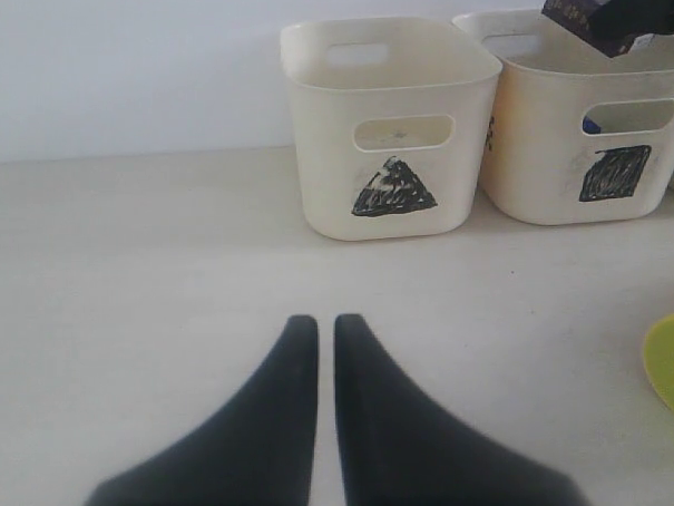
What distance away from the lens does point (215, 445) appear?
0.067 meters

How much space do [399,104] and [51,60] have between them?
1.350 feet

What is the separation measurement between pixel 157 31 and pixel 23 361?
1.233ft

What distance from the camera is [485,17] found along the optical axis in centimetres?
60.3

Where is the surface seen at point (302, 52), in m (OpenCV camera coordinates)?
(-0.038, -0.217, 0.588)

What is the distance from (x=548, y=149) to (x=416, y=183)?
111 millimetres

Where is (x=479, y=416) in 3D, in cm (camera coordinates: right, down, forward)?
(8.3, 9.5, 32.9)

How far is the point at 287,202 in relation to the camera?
55.0cm

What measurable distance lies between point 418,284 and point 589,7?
0.245 m

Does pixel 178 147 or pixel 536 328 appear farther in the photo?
pixel 178 147

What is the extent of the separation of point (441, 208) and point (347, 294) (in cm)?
11.8

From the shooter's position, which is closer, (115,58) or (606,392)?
(606,392)

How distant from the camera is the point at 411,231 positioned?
1.581 ft

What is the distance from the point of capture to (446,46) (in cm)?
55.8

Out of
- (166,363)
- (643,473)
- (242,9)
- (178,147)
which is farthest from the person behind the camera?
(178,147)

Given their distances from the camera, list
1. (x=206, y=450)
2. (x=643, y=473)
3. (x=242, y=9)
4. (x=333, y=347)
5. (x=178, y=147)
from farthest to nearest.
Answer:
(x=178, y=147) > (x=242, y=9) > (x=643, y=473) > (x=333, y=347) > (x=206, y=450)

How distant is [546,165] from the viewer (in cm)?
45.8

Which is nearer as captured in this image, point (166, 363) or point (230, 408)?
point (230, 408)

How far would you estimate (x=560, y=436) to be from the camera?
1.040ft

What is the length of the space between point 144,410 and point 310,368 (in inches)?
10.93

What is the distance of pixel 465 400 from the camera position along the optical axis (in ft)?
1.109

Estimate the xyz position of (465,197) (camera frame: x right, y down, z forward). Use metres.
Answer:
(0.112, -0.048, 0.478)

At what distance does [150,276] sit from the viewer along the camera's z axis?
0.448 metres
